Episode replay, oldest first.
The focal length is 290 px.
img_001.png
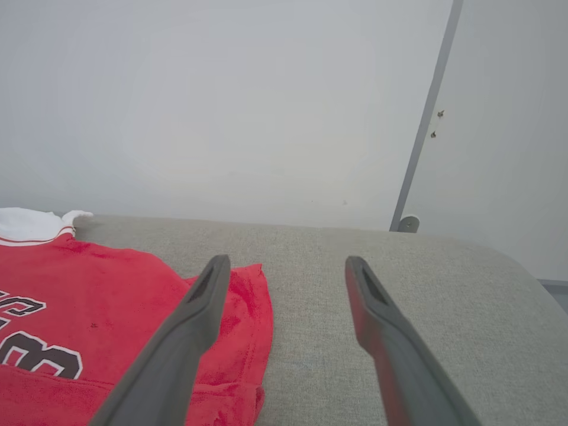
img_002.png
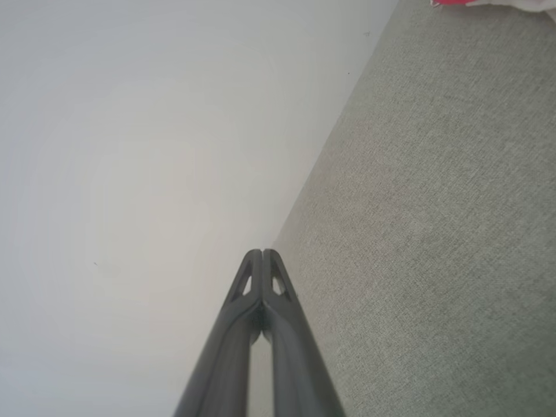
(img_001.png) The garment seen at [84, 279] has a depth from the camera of 11.6 in.
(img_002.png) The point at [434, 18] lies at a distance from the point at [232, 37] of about 13.0 in.
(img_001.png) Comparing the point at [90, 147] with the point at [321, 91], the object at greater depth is the point at [90, 147].
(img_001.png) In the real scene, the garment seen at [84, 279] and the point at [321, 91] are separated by 16.1 in, point to point.
